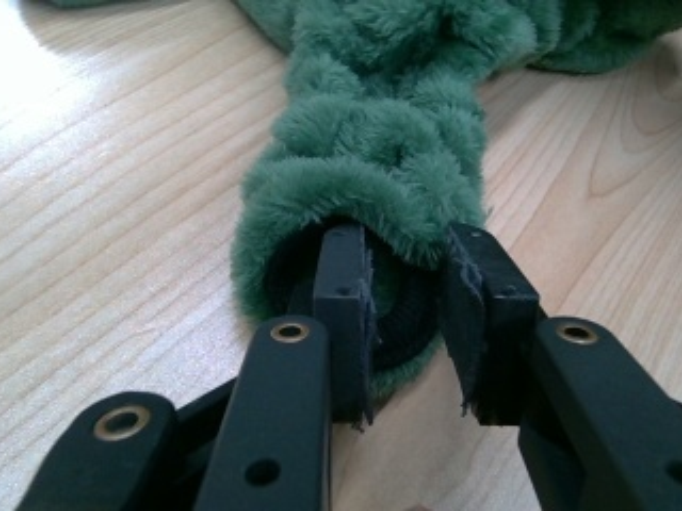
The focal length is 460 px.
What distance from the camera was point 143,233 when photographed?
0.111 m

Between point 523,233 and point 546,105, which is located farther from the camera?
point 546,105

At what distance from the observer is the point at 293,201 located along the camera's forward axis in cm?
8.8

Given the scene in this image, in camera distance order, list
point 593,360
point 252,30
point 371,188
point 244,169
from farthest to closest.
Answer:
point 252,30
point 244,169
point 371,188
point 593,360

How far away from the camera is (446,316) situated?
0.289 ft

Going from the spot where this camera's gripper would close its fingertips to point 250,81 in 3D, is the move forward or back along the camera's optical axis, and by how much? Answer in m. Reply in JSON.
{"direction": "forward", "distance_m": 0.030}

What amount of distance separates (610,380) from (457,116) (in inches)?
2.76

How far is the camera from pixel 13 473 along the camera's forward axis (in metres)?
0.083

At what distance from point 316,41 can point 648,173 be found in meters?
0.122

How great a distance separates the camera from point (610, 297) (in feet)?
0.411

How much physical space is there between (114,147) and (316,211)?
2.63 inches

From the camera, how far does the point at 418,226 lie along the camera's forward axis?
0.291 ft

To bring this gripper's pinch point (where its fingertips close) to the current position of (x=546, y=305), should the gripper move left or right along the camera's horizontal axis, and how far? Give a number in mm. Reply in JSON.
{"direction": "right", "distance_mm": 40}

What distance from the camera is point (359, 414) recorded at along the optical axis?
0.242 ft

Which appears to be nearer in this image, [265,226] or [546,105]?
[265,226]

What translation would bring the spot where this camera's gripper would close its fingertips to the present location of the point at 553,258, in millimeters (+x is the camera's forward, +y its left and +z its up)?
(16, -46, 7)

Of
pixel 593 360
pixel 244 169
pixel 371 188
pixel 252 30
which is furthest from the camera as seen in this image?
pixel 252 30

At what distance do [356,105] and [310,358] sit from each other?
0.201 feet

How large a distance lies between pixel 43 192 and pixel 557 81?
6.84 inches

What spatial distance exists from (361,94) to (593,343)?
0.266 feet

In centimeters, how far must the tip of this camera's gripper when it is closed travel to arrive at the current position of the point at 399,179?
3.1

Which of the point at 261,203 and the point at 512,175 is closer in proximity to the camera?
the point at 261,203

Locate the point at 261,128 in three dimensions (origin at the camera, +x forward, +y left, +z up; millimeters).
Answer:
(134, 23, 36)

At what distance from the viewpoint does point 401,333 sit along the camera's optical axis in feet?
0.292

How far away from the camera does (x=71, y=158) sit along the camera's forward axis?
0.387ft

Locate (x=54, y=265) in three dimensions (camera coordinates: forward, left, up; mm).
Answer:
(103, 63, -2)

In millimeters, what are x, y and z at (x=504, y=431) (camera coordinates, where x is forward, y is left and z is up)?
(100, -36, -39)
